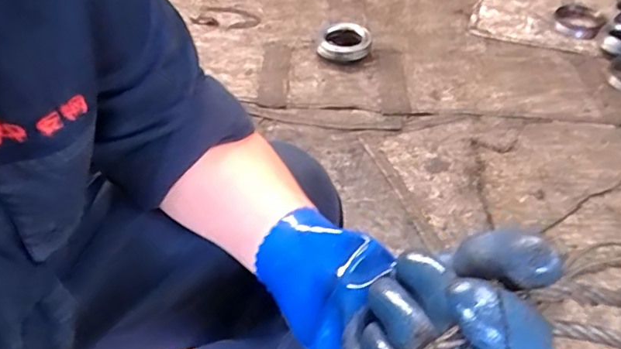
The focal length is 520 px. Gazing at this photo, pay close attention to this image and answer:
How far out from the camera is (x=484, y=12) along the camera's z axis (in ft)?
5.357

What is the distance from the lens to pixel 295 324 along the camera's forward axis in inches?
12.96

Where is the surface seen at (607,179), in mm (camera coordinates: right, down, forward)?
(630, 12, 1083)

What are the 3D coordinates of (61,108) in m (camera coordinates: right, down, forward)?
(-0.130, -0.035, 0.278)

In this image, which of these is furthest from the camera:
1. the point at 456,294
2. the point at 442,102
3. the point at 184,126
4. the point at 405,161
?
the point at 442,102

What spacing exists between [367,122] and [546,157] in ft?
1.351

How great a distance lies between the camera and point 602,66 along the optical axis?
4.593 ft

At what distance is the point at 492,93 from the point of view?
1.330 meters

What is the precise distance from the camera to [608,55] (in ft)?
4.629

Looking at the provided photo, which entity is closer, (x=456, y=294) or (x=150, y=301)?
(x=456, y=294)

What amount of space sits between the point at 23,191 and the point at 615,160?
117.2 centimetres

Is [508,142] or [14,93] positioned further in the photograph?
[508,142]

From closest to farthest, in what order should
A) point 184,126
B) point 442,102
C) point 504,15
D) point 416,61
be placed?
1. point 184,126
2. point 442,102
3. point 416,61
4. point 504,15

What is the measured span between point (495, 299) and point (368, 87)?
1162 mm

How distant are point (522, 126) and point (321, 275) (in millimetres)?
1043

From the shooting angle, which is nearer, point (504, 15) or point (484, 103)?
point (484, 103)

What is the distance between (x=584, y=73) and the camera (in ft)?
4.557

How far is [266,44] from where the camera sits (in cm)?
149.4

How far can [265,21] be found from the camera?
5.206ft

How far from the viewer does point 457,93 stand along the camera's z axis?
4.443 ft

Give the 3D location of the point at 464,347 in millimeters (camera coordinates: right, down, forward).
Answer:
(73, 83, 248)

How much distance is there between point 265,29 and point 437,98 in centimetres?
56.7

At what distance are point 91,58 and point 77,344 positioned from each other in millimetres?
228
